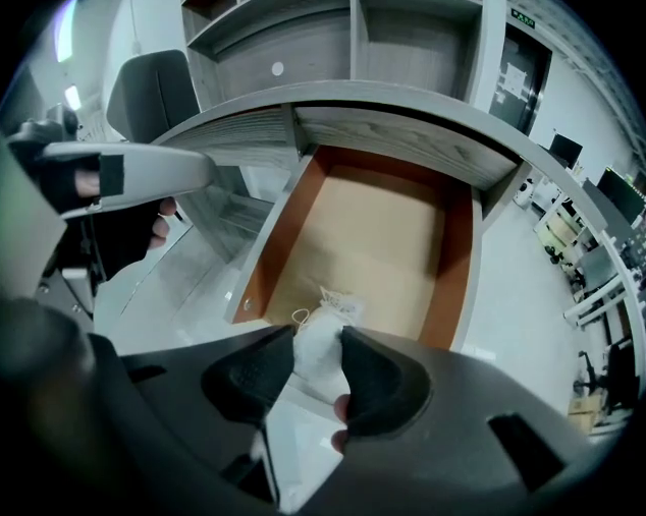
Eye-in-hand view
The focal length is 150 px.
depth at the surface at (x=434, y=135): 87 mm
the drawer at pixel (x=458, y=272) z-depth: 115 mm
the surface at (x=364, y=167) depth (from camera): 200 mm
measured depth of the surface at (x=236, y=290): 130 mm
